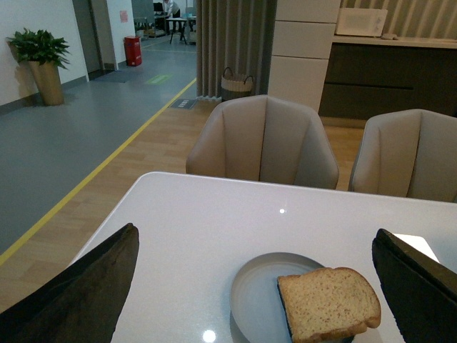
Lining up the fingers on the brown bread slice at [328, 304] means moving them 14 centimetres right and 32 centimetres down.
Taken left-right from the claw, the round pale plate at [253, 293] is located 3 centimetres right.
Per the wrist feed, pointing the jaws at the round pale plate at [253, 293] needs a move down.
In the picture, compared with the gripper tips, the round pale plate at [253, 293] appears lower.
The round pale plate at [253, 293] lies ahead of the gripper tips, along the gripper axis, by 24 centimetres.
